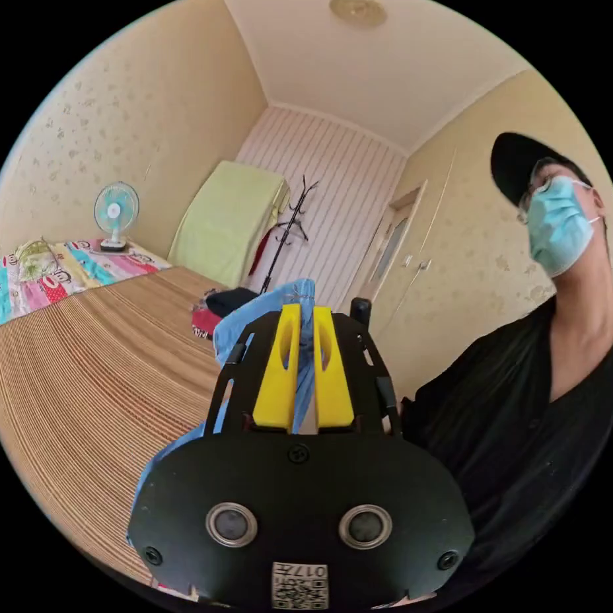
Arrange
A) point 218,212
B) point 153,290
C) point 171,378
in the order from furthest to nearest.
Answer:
1. point 218,212
2. point 153,290
3. point 171,378

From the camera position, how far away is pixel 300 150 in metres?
2.191

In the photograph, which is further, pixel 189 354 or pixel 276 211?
pixel 276 211

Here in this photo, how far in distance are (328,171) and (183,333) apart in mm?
2740

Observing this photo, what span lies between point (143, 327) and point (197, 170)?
2203mm

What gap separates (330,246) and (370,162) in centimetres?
149.4

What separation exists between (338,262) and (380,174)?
1569mm

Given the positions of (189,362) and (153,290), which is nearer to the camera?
(189,362)

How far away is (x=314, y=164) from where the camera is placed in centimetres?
227.1

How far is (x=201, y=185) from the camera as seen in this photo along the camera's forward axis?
6.442 feet

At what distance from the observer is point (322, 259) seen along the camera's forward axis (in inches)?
106.50

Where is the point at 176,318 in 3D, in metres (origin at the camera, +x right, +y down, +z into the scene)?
(-0.661, 0.056, 0.817)

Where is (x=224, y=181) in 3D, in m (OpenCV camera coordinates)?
(-1.072, -1.621, 2.001)

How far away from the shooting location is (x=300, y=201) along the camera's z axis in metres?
2.324

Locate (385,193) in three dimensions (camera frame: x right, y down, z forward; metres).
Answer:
(1.201, -1.726, 2.429)

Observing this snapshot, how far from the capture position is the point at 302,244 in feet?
8.605

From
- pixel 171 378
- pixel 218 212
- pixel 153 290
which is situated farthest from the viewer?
pixel 218 212

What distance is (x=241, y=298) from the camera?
85.8 centimetres

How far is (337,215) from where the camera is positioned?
8.252ft

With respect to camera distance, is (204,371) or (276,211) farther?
(276,211)

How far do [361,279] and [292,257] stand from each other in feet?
3.541

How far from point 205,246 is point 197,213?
0.472 meters

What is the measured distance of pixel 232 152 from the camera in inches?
81.74
